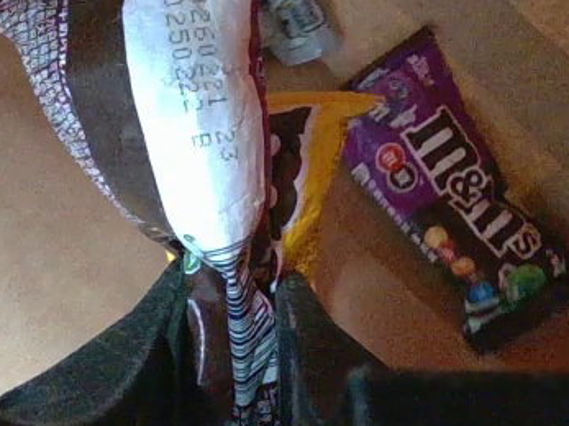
The surface at (246, 231) sits 10.6 centimeters from the camera.
The surface at (487, 25) sits 24.3 centimeters from the camera.
The surface at (359, 181) sits 26.0 centimeters from the camera.
The surface at (135, 69) sits 9.5 centimeters from the camera.
The surface at (371, 287) sits 25.4 centimeters from the camera.
The surface at (438, 272) sits 26.0 centimeters from the camera.
